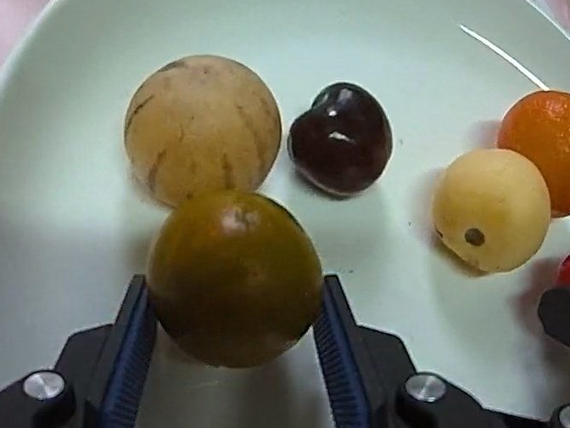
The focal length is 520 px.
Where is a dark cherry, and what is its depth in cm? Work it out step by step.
Pixel: (343, 135)
Edges: (308, 180), (378, 102)
Apparent size = √((378 - 308)² + (180 - 102)²) = 105 px
Real size ≈ 3.1 cm
Distance from the camera = focal length · real size / apparent size = 520 · 3.1 / 105 = 15.4 cm
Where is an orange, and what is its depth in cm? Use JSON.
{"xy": [550, 127], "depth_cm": 14.9}
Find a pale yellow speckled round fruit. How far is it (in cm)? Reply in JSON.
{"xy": [488, 211], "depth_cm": 13.7}
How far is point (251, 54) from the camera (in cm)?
17.7
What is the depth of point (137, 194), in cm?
14.4
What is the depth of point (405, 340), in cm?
14.2
